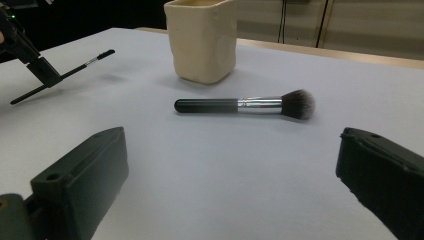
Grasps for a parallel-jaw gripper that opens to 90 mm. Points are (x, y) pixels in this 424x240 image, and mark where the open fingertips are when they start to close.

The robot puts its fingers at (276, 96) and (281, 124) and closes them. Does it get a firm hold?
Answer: Yes

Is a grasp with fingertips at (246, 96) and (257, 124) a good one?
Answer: Yes

